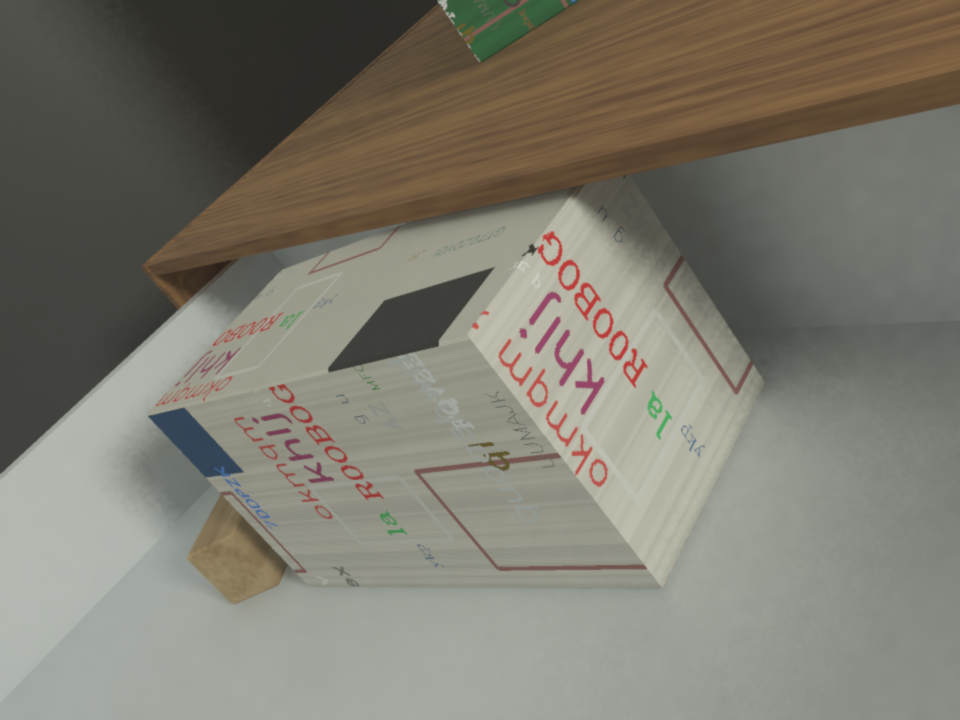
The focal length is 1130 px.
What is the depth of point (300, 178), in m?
0.391
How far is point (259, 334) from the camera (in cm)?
29.5
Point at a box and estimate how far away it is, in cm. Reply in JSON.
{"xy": [475, 400], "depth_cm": 22.0}
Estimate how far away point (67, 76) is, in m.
0.617
